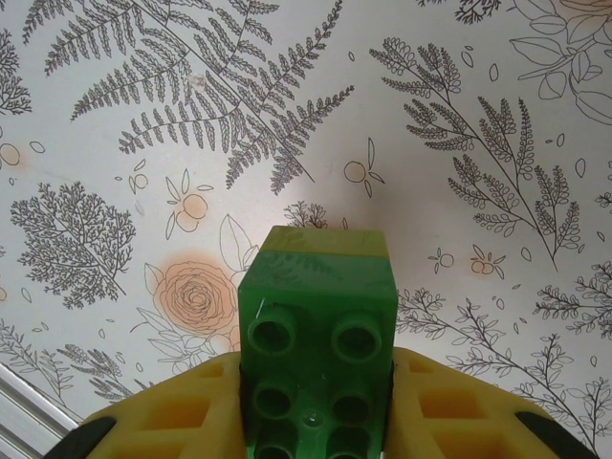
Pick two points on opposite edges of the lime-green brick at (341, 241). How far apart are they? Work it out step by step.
Physical span ≈ 3.1 cm
Edge pixels: (266, 238), (387, 244)
Span in pixels = √((387 − 266)² + (244 − 238)²) = 121 px
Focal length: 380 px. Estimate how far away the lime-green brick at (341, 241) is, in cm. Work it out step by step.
Depth = focal length × physical span ÷ span in pixels = 380 × 3.1 ÷ 121 = 9.7 cm
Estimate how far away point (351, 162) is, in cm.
14.2
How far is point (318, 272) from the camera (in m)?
0.082
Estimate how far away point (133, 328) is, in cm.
17.9
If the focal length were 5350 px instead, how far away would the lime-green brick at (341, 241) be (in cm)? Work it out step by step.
Depth = focal length × physical span ÷ span in pixels = 5350 × 3.1 ÷ 121 = 137.1 cm
